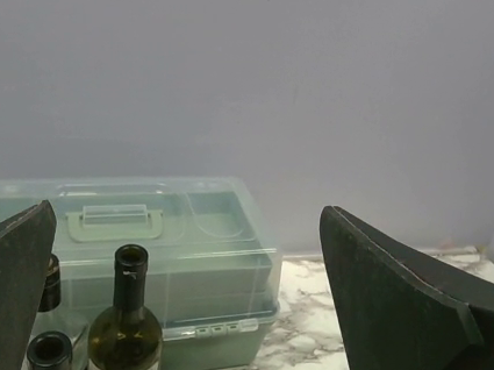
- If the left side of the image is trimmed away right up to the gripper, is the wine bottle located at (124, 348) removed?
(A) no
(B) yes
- (B) yes
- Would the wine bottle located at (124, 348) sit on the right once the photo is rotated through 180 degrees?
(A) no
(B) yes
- (B) yes
